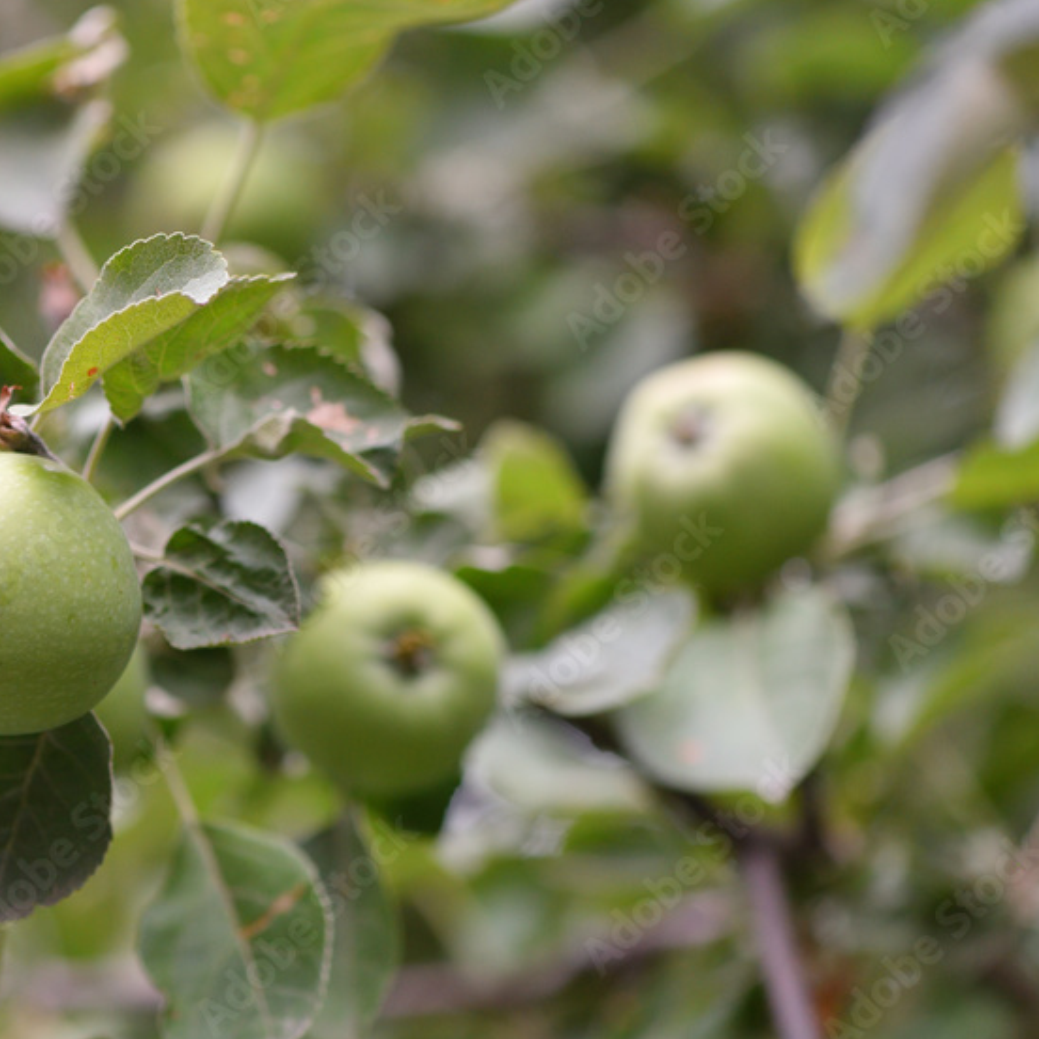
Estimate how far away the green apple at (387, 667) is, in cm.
110.5
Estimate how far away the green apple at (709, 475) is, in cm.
117.5
